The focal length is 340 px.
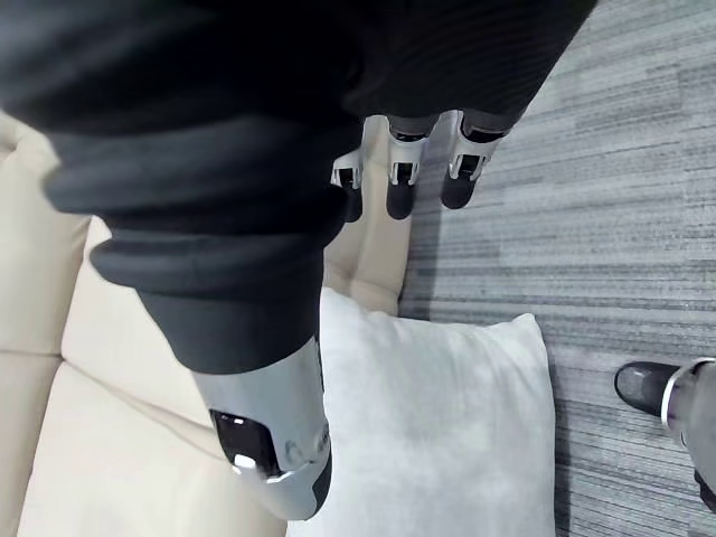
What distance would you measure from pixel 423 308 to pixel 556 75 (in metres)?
0.522

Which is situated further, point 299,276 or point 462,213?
point 462,213

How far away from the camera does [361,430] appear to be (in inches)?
13.85

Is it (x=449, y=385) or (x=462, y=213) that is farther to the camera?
(x=462, y=213)

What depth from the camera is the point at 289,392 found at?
72mm

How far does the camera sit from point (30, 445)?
1.893 feet

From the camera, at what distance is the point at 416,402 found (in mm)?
399

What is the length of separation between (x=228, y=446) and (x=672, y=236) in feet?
2.218

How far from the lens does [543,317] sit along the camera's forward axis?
0.567 meters

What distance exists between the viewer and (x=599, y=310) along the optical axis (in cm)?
53.1

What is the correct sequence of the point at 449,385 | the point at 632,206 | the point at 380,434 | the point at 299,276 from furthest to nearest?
the point at 632,206 → the point at 449,385 → the point at 380,434 → the point at 299,276

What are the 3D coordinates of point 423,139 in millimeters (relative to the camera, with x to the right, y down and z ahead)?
(34, -66, 156)

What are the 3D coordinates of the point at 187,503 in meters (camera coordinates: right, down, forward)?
(-0.177, 0.244, 0.370)

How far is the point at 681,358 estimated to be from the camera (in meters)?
0.465

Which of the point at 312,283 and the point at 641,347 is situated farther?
the point at 641,347

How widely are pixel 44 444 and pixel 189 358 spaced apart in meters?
0.797

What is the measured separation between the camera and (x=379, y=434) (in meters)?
0.360

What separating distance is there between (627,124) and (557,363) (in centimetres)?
42.1

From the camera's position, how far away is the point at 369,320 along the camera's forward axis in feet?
1.389

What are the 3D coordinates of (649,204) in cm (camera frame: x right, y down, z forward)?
(47.2, -12.2, 52.7)

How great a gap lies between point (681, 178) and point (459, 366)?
1.488ft

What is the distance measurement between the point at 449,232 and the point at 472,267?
0.093 metres

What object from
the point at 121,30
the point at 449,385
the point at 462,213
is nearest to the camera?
the point at 121,30
